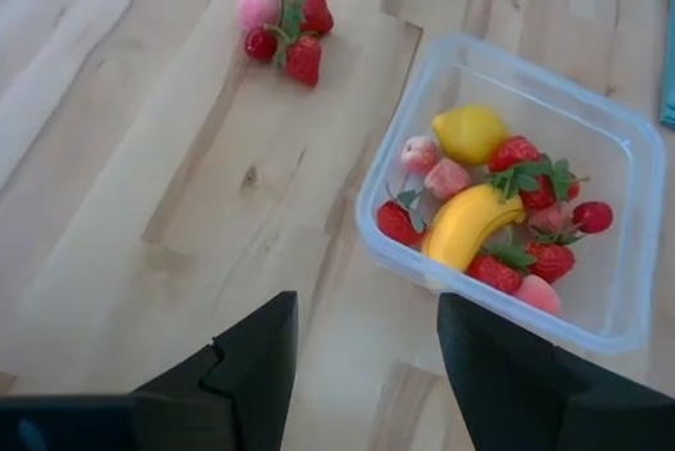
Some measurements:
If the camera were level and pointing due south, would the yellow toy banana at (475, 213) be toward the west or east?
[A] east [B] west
B
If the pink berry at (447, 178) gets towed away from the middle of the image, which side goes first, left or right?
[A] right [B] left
A
